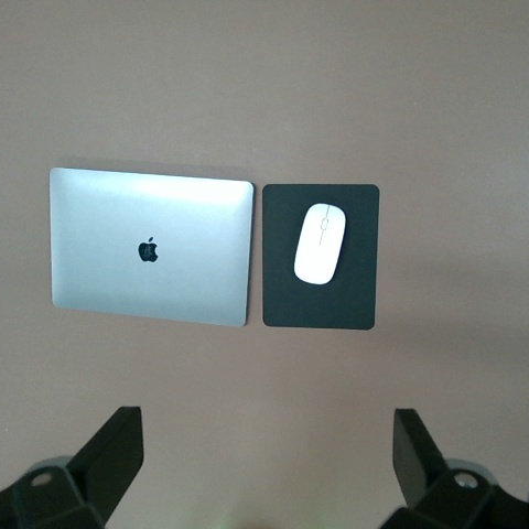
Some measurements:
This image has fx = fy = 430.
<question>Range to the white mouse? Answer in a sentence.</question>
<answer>Its depth is about 588 mm.</answer>
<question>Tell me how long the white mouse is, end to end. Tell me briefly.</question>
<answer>Approximately 110 mm.</answer>
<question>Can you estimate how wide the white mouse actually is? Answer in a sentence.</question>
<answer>I'd put it at 58 mm.</answer>
